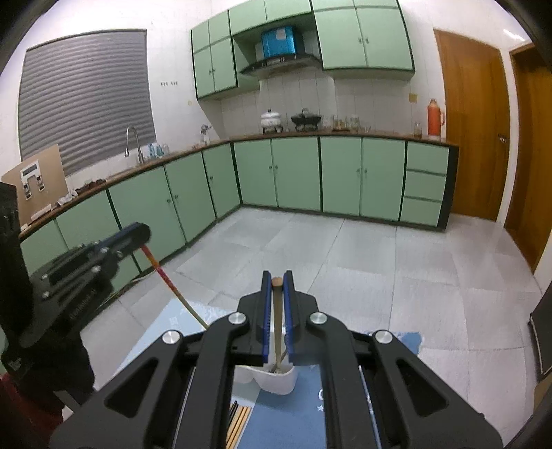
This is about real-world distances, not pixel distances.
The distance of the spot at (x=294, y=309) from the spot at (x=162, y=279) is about 5.3 feet.
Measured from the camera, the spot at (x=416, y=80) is 4.4 feet away.
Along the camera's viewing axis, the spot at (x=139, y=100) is 4.9 feet out.
